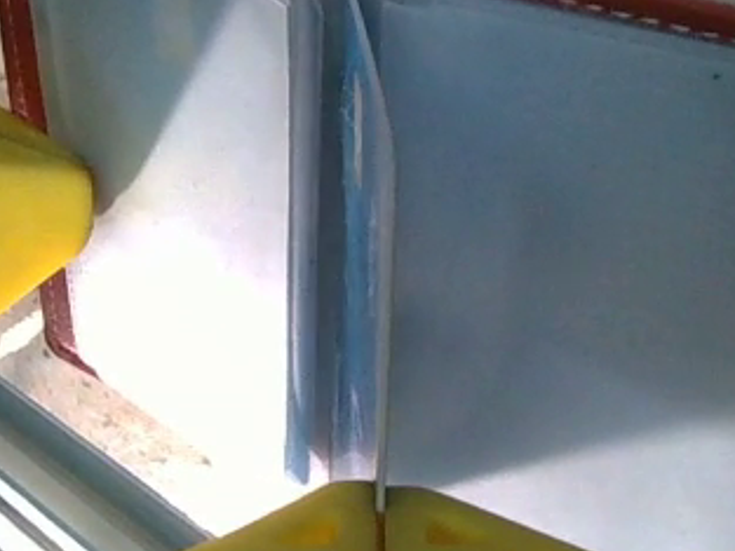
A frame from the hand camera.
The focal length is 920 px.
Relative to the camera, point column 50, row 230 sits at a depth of 15.1 centimeters.
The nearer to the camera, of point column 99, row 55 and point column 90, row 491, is point column 99, row 55.
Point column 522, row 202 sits 10.9 centimeters from the camera.
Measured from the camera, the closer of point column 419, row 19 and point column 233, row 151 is point column 419, row 19.
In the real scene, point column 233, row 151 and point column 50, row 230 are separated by 3.8 centimeters, point to point.
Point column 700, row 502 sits 11.2 centimeters from the camera.
